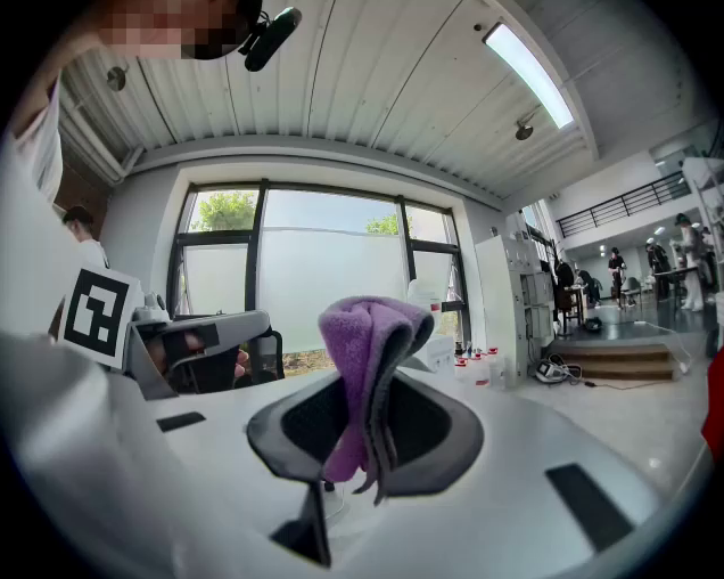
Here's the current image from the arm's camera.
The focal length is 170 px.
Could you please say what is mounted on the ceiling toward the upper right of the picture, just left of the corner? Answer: A long, lit ceiling light.
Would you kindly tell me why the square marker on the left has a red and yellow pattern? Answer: It doesn't; its pattern is black and white.
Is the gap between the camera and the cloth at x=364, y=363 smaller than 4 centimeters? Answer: no
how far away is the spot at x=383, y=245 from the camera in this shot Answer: 200 centimeters
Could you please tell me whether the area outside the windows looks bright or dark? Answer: Bright, like daylight.
